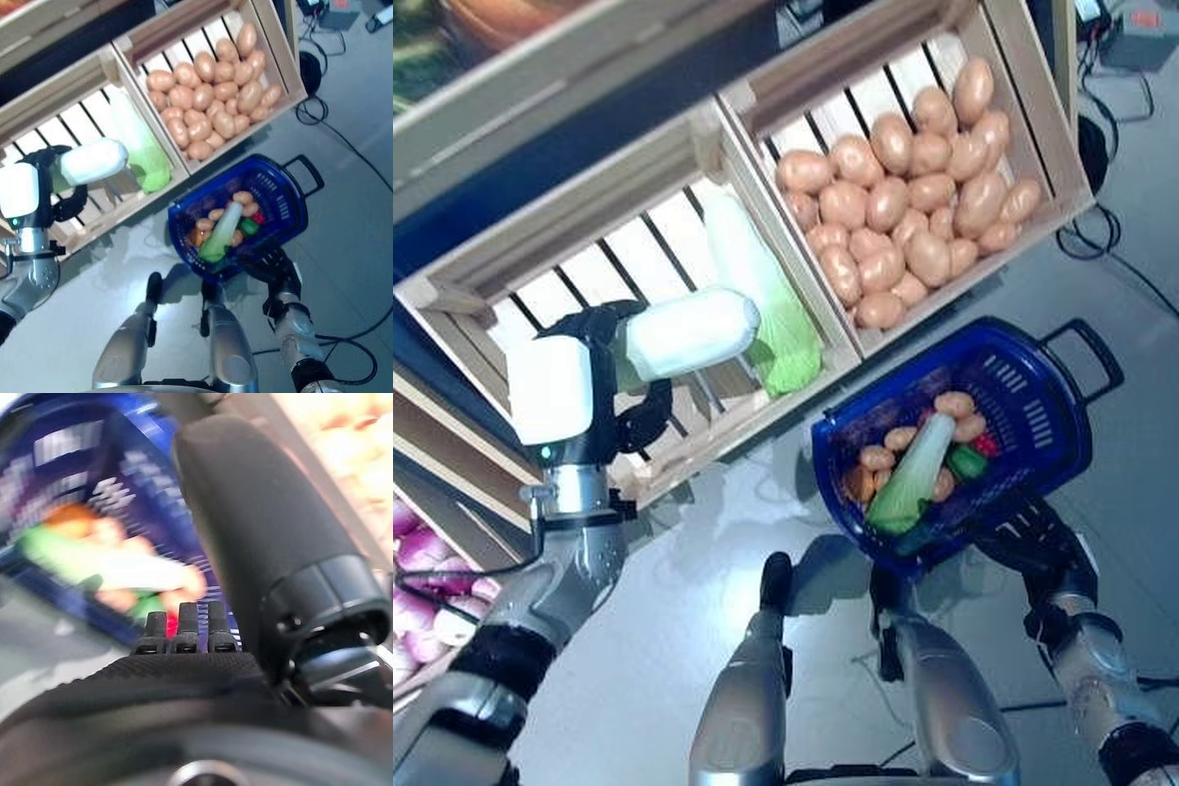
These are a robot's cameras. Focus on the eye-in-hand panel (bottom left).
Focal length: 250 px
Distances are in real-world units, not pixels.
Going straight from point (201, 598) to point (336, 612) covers 53.4 centimeters.
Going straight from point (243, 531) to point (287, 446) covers 40.1 centimeters.
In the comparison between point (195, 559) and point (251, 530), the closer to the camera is point (251, 530).
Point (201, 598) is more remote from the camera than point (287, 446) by 20.7 centimeters.
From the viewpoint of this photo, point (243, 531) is 6.3 centimeters away.
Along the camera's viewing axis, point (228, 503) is 6.7 centimeters out.
